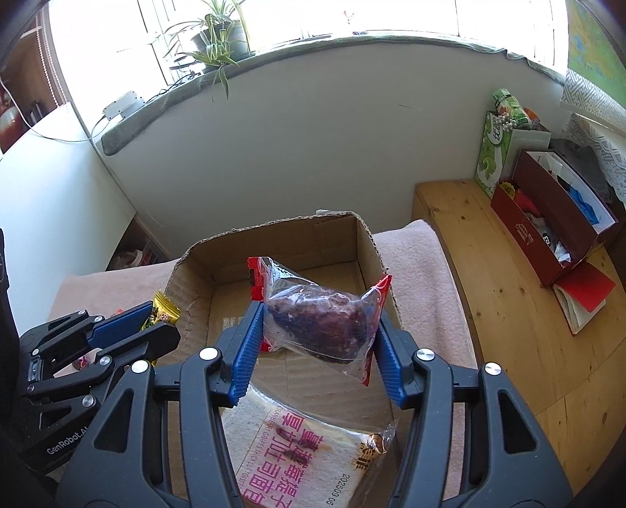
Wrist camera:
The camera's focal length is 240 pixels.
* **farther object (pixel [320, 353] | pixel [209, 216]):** pixel [209, 216]
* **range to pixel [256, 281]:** 12 cm
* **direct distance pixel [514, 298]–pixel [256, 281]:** 55 cm
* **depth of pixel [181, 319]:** 18 cm
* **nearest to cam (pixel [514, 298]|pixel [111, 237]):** pixel [514, 298]
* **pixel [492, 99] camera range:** 43 cm
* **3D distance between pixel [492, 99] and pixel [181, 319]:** 80 cm
